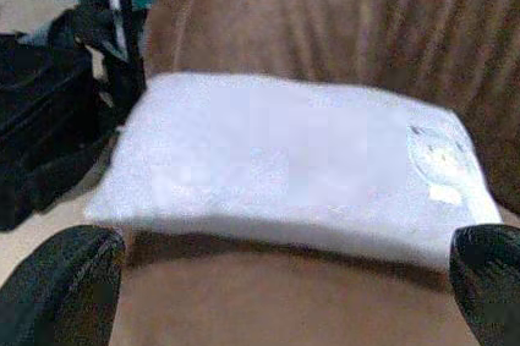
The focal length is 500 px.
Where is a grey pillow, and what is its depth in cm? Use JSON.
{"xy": [286, 163], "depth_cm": 49.5}
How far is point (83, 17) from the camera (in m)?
1.239
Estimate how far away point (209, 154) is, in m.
0.501
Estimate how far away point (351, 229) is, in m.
0.482
